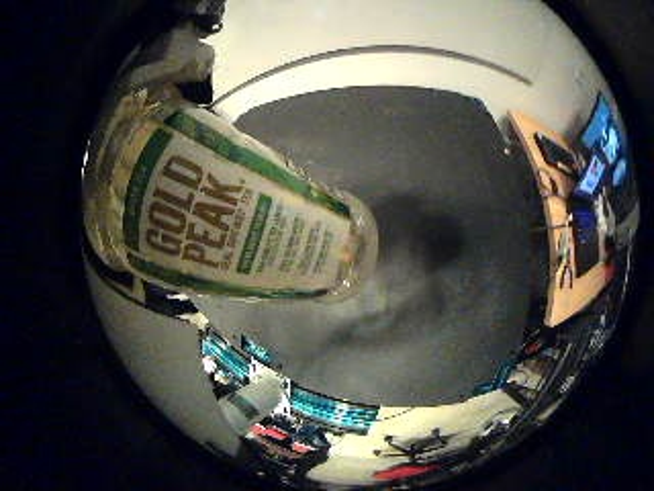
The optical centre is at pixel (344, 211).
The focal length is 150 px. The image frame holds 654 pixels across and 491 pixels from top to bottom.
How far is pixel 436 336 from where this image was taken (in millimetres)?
192

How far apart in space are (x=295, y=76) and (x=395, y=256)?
79.1 centimetres

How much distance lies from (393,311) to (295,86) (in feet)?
2.889

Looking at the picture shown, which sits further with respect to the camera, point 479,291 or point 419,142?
point 419,142

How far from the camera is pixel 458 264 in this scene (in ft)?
0.761

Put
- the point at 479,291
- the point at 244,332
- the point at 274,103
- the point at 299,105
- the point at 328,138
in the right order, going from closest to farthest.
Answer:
the point at 479,291, the point at 244,332, the point at 328,138, the point at 299,105, the point at 274,103

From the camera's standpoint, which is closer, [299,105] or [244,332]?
[244,332]

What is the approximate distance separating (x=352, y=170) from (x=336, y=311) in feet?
0.939

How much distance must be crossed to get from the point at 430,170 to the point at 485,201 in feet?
0.450

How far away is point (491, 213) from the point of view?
250 millimetres

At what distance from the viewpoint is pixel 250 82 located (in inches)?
22.46

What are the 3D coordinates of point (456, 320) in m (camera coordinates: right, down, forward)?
(0.177, 0.189, 0.196)

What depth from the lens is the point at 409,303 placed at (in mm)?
225

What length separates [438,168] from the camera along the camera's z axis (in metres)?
0.314

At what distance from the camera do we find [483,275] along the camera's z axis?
0.700 feet

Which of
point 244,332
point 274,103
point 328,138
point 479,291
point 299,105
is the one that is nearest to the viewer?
point 479,291

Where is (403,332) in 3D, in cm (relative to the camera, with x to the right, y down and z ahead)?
(8.4, 20.3, 20.7)

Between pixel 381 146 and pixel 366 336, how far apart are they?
39.9cm

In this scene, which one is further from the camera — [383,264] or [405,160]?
[405,160]

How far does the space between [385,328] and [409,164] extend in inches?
12.82

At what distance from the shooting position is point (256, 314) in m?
0.250

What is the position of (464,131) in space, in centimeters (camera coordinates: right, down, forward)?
(31.0, -21.2, 34.3)

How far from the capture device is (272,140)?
1.492 ft
